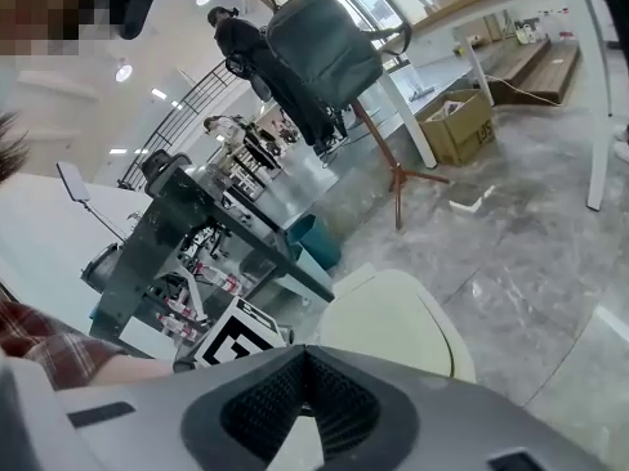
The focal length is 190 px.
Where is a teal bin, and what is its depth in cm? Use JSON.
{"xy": [326, 252], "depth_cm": 109.0}
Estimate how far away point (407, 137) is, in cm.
107.8
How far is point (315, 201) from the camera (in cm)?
115.9
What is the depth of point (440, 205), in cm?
86.4
